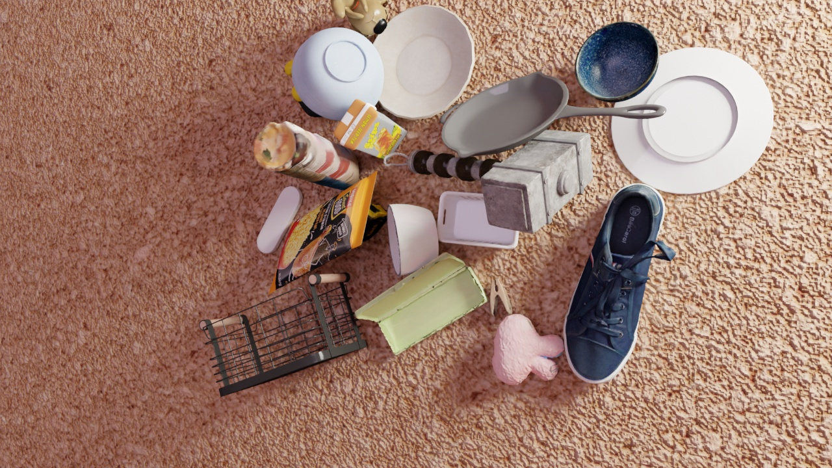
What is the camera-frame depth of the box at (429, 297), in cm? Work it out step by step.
Edges: (381, 330), (474, 272)
Actual span across the view ≈ 17.6 cm
Span in the image = √((474 - 381)² + (330 - 272)²) = 110 px
Focal length ≈ 600 px
Depth = focal length × actual span / span in the image = 600 × 17.6 / 110 = 96.0 cm
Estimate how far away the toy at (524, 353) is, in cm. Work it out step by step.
Edges: (494, 349), (564, 349)
Actual span across the view ≈ 10.6 cm
Span in the image = 564 - 494 = 70 px
Depth = focal length × actual span / span in the image = 600 × 10.6 / 70 = 90.9 cm
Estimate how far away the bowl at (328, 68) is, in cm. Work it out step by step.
Edges: (285, 71), (384, 71)
Actual span across the view ≈ 15.5 cm
Span in the image = 384 - 285 = 99 px
Depth = focal length × actual span / span in the image = 600 × 15.5 / 99 = 93.9 cm
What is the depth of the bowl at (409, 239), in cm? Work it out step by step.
Edges: (408, 204), (408, 274)
Actual span across the view ≈ 11.1 cm
Span in the image = 274 - 204 = 70 px
Depth = focal length × actual span / span in the image = 600 × 11.1 / 70 = 95.1 cm
